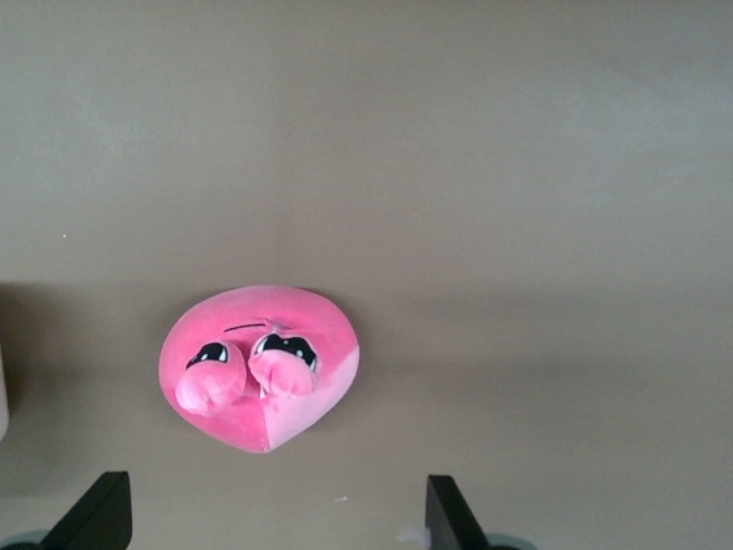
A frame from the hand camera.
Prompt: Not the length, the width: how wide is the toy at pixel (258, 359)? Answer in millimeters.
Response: It's about 164mm across.

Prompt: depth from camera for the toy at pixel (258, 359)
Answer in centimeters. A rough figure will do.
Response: Its depth is about 37cm.

